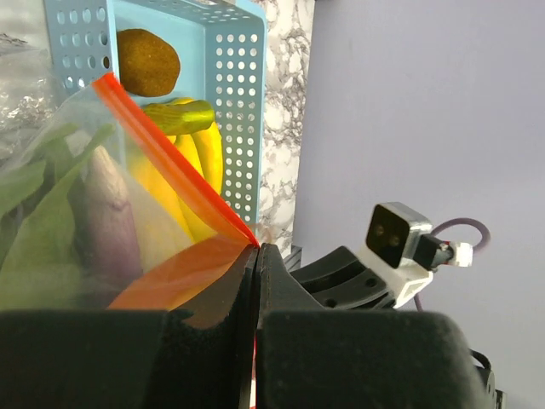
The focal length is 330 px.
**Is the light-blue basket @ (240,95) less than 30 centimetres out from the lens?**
No

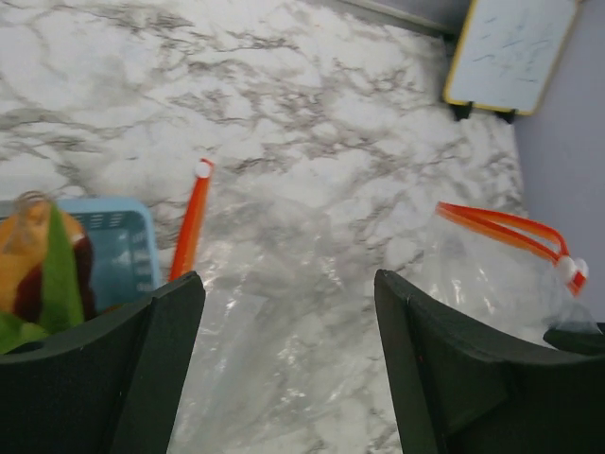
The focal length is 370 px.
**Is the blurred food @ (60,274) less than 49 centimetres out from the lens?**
Yes

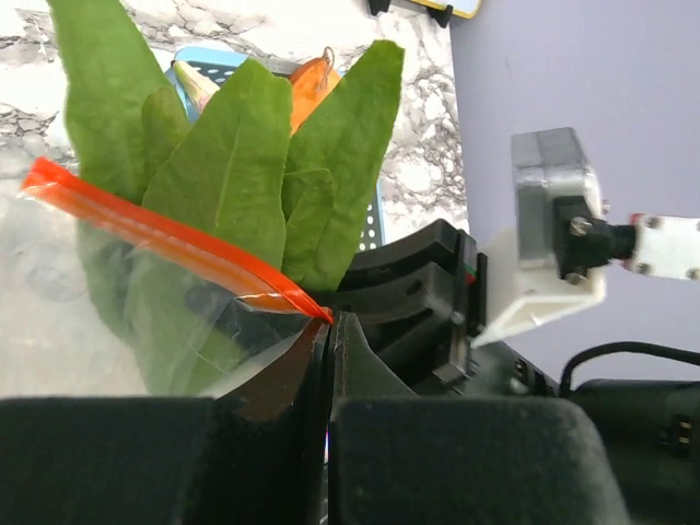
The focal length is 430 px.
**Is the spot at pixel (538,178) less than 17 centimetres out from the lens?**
Yes

